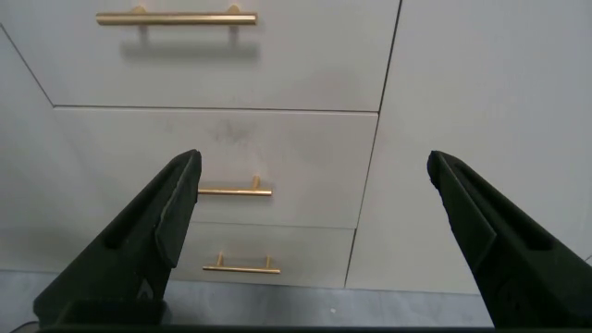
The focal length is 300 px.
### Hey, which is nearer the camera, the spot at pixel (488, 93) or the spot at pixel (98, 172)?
the spot at pixel (488, 93)

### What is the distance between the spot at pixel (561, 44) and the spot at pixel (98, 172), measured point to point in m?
0.656 m

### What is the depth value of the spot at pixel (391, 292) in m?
0.741 m

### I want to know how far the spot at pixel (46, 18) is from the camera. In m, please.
0.319 m

